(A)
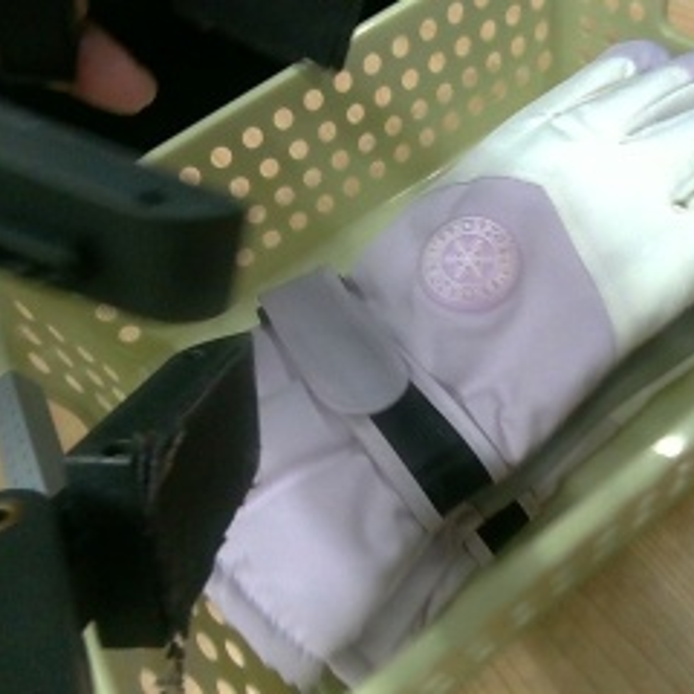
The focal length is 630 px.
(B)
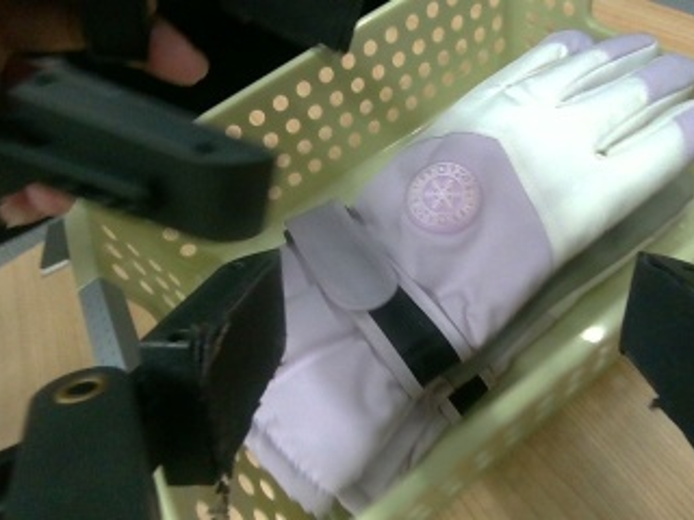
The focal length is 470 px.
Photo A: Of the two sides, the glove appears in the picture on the right.
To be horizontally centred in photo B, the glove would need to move left.
